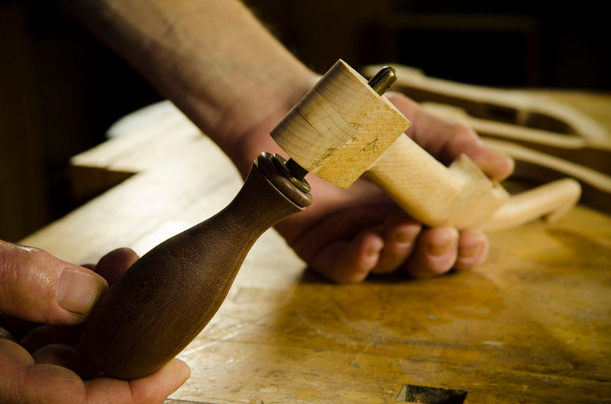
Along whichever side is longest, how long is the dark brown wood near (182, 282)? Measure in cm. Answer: 11.0 cm.
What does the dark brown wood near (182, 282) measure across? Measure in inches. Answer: About 1.4 in, judging by the image.
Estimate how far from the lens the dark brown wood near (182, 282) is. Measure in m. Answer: The camera is 0.391 m from the dark brown wood near (182, 282).
